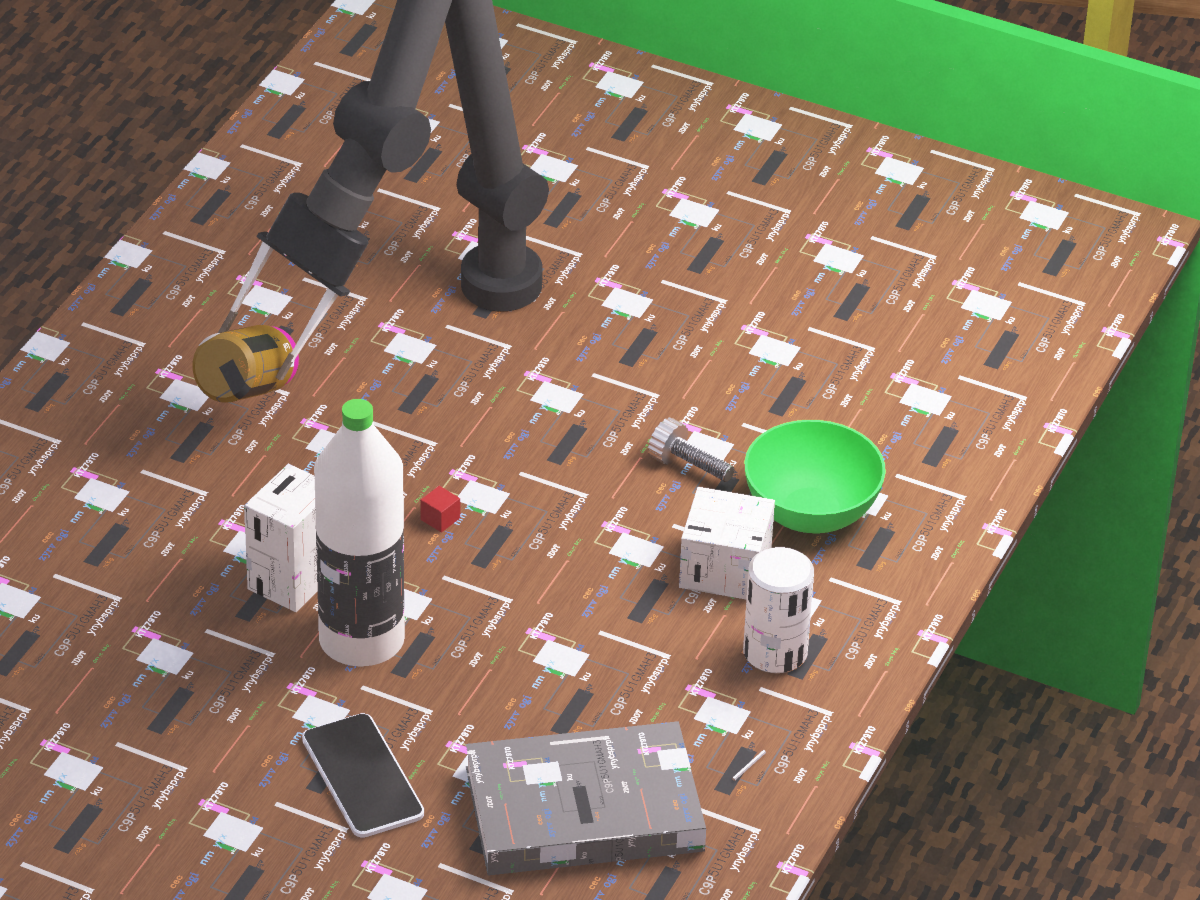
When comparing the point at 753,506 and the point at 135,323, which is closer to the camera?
the point at 753,506

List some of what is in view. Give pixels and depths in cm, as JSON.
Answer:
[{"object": "phone", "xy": [363, 775], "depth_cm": 418.3}, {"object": "jar", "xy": [243, 362], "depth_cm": 443.1}]

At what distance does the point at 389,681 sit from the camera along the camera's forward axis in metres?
4.293

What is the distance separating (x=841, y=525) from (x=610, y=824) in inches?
19.45

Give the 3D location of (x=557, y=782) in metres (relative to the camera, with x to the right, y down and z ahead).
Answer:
(-0.042, 0.326, 4.149)

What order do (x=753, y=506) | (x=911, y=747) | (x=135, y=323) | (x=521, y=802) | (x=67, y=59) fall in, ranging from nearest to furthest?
(x=521, y=802)
(x=753, y=506)
(x=135, y=323)
(x=911, y=747)
(x=67, y=59)

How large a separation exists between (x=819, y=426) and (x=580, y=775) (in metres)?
0.558

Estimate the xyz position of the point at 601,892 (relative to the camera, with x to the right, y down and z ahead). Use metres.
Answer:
(0.001, 0.428, 4.087)

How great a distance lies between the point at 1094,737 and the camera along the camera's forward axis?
212.02 inches

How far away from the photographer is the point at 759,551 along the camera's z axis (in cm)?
434.4

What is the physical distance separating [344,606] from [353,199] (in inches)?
17.53

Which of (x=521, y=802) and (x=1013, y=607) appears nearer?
(x=521, y=802)

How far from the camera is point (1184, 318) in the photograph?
196.06 inches

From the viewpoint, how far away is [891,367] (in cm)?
467.4

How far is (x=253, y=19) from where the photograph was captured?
21.269ft

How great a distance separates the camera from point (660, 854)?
4.122m

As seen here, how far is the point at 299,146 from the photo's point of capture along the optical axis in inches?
194.59

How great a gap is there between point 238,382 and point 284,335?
109 mm
